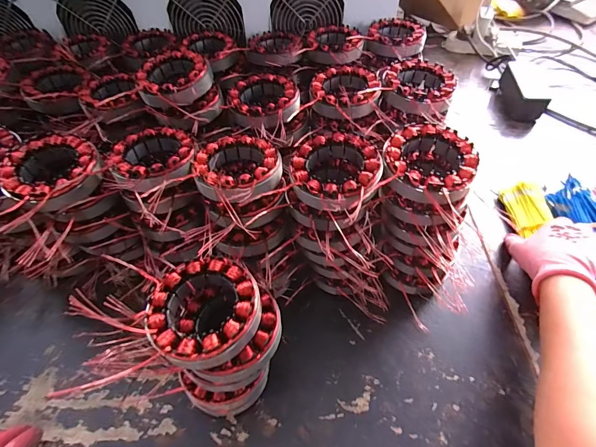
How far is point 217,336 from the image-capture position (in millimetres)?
243

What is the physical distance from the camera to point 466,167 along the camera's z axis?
29.6cm

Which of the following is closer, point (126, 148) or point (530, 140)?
point (126, 148)

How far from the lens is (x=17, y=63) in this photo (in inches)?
17.99

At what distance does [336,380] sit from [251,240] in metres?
0.184

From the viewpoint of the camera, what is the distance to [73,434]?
1.103ft

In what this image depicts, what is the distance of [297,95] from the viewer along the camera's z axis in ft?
1.286

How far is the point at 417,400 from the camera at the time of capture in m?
0.348

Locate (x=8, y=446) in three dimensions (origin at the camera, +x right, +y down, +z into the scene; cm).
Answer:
(-26.1, 20.1, 29.5)

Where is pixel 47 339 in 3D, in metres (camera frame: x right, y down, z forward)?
(-0.312, 0.144, 0.406)

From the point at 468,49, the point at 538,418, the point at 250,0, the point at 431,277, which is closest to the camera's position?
the point at 538,418

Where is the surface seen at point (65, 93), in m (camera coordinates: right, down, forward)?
(-0.291, -0.163, 0.409)

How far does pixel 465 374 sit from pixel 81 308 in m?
0.376

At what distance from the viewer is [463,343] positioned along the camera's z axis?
383 mm

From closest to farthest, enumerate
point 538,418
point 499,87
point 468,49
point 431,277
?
1. point 538,418
2. point 431,277
3. point 499,87
4. point 468,49

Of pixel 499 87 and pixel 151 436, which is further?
pixel 499 87

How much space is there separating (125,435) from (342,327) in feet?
0.848

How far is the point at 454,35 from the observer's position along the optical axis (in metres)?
0.817

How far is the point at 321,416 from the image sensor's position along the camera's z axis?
0.342m

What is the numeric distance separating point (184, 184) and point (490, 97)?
0.695 m

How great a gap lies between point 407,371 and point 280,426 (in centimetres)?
15.0

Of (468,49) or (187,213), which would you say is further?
(468,49)

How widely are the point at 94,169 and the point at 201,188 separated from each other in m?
0.112
